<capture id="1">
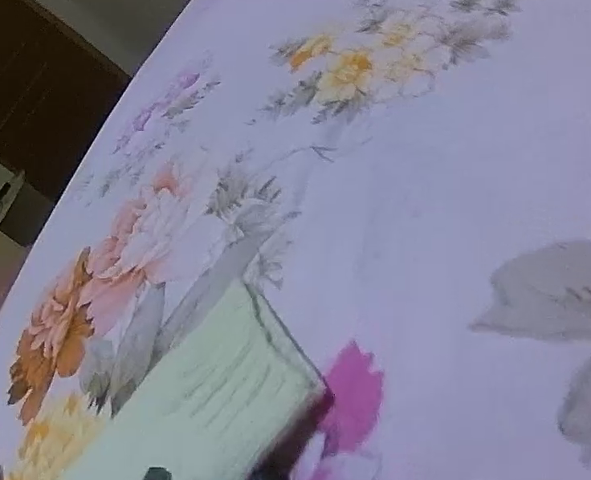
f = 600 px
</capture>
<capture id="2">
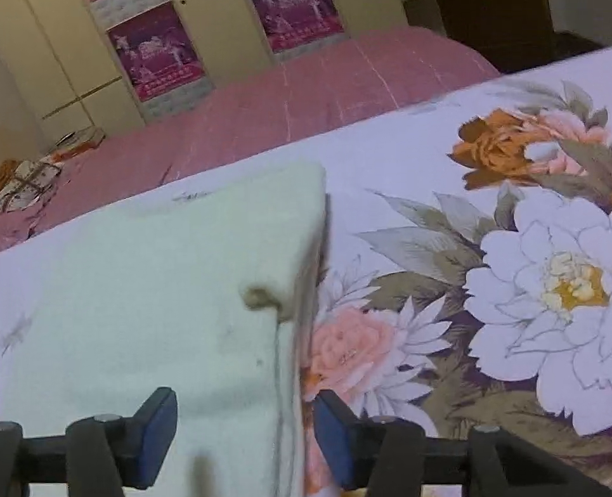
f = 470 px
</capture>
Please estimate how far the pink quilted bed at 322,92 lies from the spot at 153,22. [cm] around 129.7 cm
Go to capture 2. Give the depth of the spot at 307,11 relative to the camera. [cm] around 216.2 cm
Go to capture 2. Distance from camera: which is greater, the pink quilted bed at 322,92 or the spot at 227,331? the pink quilted bed at 322,92
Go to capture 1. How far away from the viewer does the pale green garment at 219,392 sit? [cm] around 16.3 cm
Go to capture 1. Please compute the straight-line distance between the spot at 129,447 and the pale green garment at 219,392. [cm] around 4.1 cm
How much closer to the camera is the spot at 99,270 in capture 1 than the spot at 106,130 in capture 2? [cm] 205.9 cm
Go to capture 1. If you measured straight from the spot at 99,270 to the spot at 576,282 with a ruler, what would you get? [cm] around 24.3 cm
